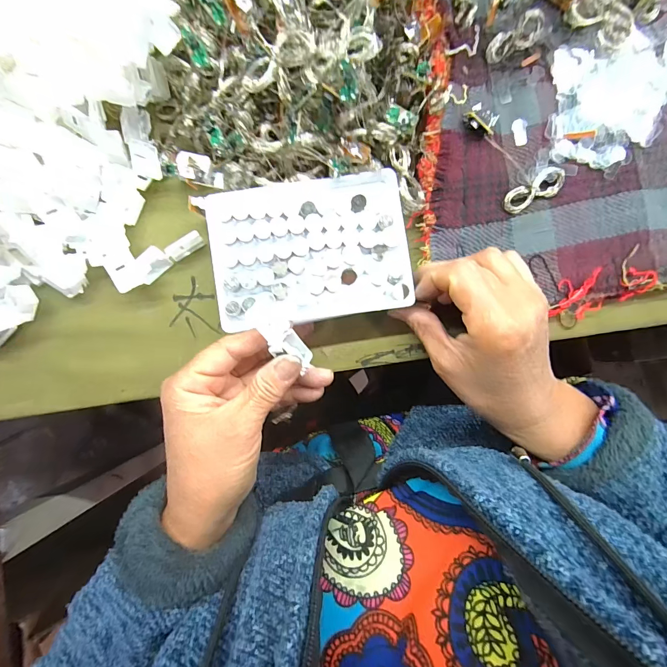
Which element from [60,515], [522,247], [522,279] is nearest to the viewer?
[522,279]

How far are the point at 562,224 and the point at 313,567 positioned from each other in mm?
273

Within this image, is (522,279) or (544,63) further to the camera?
(544,63)

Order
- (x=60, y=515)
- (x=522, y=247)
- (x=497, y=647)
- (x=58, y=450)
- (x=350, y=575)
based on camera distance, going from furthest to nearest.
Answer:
(x=58, y=450) > (x=60, y=515) > (x=522, y=247) > (x=350, y=575) > (x=497, y=647)

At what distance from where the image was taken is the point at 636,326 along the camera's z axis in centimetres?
27.1

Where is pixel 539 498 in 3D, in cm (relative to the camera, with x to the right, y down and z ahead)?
(11.2, 9.0, 19.5)

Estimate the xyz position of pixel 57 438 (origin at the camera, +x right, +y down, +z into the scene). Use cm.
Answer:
(-71.2, 27.2, 92.6)

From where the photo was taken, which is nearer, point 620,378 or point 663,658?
point 663,658

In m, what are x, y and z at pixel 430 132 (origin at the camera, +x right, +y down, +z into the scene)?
(0.066, -0.136, 0.243)

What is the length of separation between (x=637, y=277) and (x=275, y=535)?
297 millimetres

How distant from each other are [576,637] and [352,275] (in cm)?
19.4

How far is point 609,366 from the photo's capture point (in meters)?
0.989

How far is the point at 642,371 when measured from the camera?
3.250 feet

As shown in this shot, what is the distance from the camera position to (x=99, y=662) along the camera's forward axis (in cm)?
21.8

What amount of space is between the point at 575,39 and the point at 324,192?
21.7 centimetres

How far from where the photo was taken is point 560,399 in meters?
0.240

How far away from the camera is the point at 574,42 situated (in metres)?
0.259

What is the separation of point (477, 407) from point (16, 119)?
35.3cm

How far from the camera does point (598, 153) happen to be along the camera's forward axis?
25.8cm

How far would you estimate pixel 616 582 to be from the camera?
155 millimetres

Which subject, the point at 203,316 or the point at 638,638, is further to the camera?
the point at 203,316

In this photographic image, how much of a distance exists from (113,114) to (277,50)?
0.457 feet

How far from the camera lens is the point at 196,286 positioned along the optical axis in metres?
0.273
